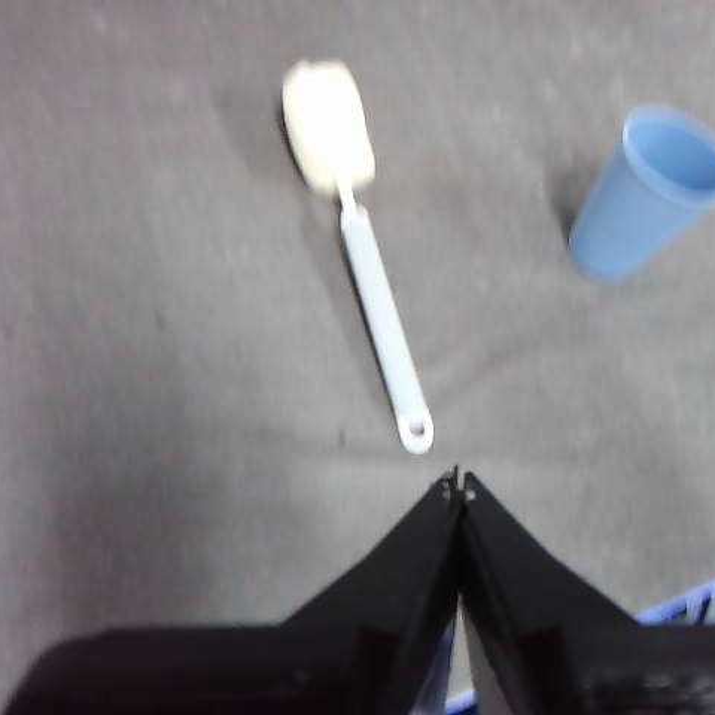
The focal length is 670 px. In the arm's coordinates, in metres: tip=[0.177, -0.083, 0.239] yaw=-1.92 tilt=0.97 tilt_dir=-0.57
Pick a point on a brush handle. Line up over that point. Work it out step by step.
Brush handle: at (414, 425)
Spot straight below the gripper: (314, 673)
Error right in the image ≈ 0.042 m
Error up in the image ≈ 0.131 m
Image right, in the arm's axes = (cos(yaw), sin(yaw)) = (cos(-1.92), sin(-1.92)) = (-0.342, -0.940)
Image up, in the arm's axes = (-sin(yaw), cos(yaw)) = (0.940, -0.342)
Move = error right × image right + error up × image up = 0.042 × (-0.342, -0.940) + 0.131 × (0.940, -0.342) = (0.109, -0.084) m
Goal = tip + move = (0.177, -0.083) + (0.109, -0.084) = (0.286, -0.167) m
Length of the move = √(0.109² + (-0.084)²) = 0.138 m
Lined up before the move (within 0.02 m)? 0.138 ≥ 0.02, so no
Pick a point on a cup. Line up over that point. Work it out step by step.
Cup: at (671, 172)
Spot straight below the gripper: (314, 673)
Error right in the image ≈ 0.202 m
Error up in the image ≈ 0.318 m
Image right, in the arm's axes = (cos(yaw), sin(yaw)) = (cos(-1.92), sin(-1.92)) = (-0.342, -0.940)
Image up, in the arm's axes = (-sin(yaw), cos(yaw)) = (0.940, -0.342)
Move = error right × image right + error up × image up = 0.202 × (-0.342, -0.940) + 0.318 × (0.940, -0.342) = (0.230, -0.299) m
Goal = tip + move = (0.177, -0.083) + (0.230, -0.299) = (0.407, -0.382) m
Length of the move = √(0.230² + (-0.299)²) = 0.377 m
Lined up before the move (within 0.02 m)? 0.377 ≥ 0.02, so no
